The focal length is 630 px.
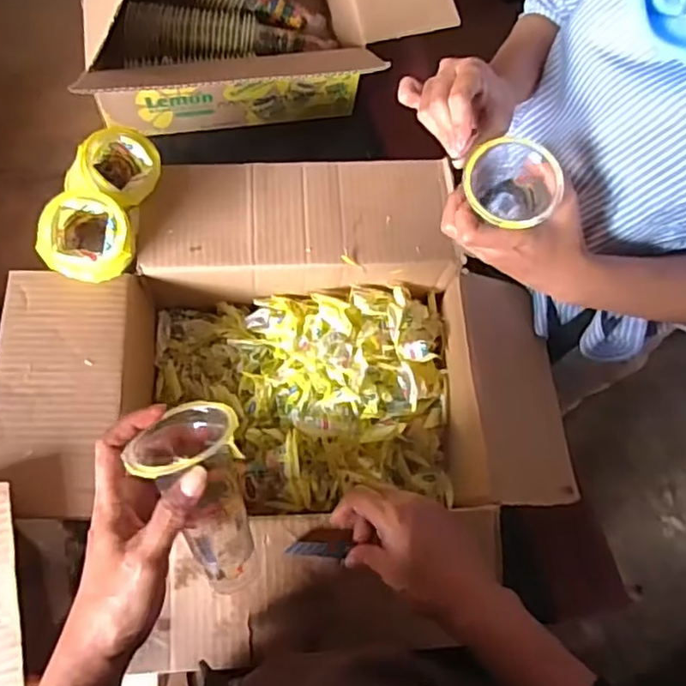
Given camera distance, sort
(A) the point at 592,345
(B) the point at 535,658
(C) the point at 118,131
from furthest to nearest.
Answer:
(A) the point at 592,345, (C) the point at 118,131, (B) the point at 535,658

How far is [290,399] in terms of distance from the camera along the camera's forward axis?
2.197 feet

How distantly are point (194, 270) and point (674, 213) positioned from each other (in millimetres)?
429

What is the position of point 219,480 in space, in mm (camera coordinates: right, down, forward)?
(-86, 94, 441)

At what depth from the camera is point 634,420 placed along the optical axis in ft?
4.835

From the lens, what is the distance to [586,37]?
528 mm

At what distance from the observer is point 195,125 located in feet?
2.634

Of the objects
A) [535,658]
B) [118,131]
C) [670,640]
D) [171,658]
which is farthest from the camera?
[670,640]

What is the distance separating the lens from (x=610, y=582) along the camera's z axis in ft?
2.403

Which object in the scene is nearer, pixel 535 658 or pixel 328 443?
pixel 535 658

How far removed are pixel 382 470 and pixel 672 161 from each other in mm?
379

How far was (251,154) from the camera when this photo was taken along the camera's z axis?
851mm

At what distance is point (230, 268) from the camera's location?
634mm

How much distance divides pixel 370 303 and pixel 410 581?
0.294 meters

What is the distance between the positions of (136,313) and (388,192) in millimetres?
290

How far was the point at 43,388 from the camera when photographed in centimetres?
55.9

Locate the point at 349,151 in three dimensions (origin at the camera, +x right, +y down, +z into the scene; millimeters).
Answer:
(8, -266, 853)

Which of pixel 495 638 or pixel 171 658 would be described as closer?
pixel 495 638

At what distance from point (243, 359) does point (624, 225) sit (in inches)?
15.19

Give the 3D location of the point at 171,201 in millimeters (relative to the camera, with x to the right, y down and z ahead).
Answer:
(-180, -147, 634)

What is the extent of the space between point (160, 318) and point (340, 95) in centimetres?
37.5

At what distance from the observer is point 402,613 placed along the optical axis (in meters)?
0.560

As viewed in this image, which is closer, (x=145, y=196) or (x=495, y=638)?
(x=495, y=638)
